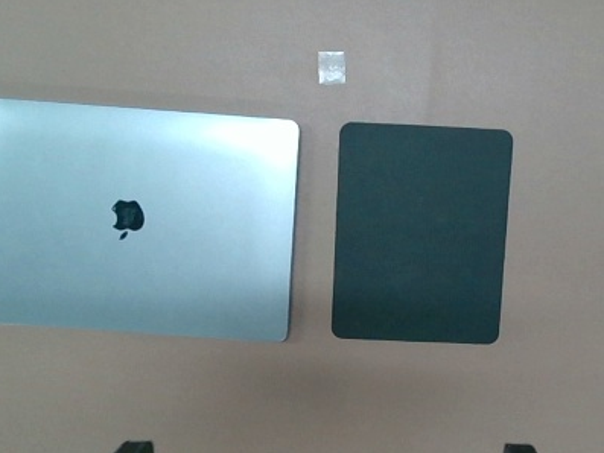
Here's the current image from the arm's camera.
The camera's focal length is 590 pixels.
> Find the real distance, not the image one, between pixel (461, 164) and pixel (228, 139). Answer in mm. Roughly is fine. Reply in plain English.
In the real scene, pixel (461, 164) and pixel (228, 139) are separated by 218 mm, point to point.
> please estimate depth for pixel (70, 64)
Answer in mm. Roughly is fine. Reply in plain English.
Relative to the camera, pixel (70, 64) sits at a depth of 569 mm.
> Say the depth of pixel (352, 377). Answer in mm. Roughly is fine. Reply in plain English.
The camera sees pixel (352, 377) at a depth of 576 mm.
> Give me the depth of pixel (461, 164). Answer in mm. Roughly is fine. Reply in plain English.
From where the picture was taken, pixel (461, 164) is about 544 mm away.
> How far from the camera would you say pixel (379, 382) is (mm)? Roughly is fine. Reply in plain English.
The scene depth at pixel (379, 382) is 574 mm.
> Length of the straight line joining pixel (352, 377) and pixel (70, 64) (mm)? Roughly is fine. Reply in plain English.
Pixel (352, 377) and pixel (70, 64) sit about 396 mm from each other.
